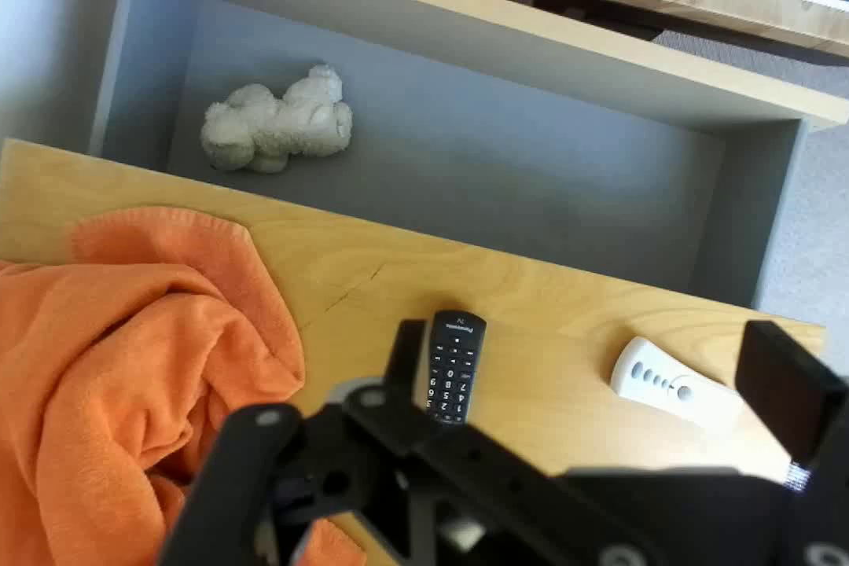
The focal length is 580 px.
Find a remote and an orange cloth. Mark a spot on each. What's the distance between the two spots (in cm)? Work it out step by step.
Remote: at (654, 380), depth ~ 55.1 cm
Orange cloth: at (126, 343), depth ~ 43.5 cm
Gap in the image plane ~ 43.7 cm
Depth gap = 55.1 - 43.5 = 11.6 cm
Straight-line distance = sqrt(gap in the image plane**2 + depth gap**2) = sqrt(43.7**2 + 11.6**2) = 45.2 cm
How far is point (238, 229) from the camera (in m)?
0.52
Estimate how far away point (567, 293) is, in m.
0.57
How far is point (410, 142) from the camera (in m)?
0.76
